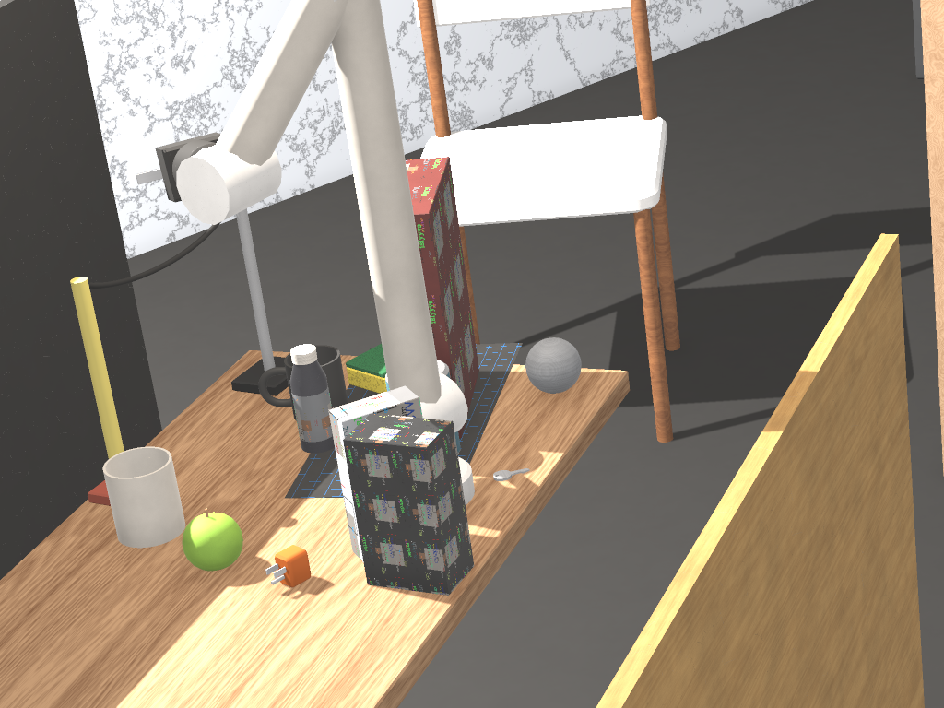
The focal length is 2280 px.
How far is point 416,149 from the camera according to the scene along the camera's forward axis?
5.553 meters

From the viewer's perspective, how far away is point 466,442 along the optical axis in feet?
8.779

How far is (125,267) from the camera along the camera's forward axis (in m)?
3.036

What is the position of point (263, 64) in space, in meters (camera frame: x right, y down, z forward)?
(-0.210, -0.292, 2.298)

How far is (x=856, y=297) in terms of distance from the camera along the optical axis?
8.054 ft

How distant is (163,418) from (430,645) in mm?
2099

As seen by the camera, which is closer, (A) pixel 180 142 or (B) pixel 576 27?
(A) pixel 180 142

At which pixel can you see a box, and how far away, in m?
(409, 502), 2.327 m

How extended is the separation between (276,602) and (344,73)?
55.6 centimetres

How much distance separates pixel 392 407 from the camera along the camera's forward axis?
2.388 m

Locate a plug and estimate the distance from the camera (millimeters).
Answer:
(290, 566), 2401 millimeters

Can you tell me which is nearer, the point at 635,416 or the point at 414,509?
the point at 414,509

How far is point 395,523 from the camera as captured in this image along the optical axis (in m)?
2.347

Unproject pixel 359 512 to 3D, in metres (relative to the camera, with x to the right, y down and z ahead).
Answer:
(-0.117, 0.164, 2.362)

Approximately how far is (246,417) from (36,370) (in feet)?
0.903

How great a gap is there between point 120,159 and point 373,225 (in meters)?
2.749

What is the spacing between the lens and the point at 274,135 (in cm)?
230.5

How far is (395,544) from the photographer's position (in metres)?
2.359

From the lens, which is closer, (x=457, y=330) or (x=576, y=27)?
(x=457, y=330)
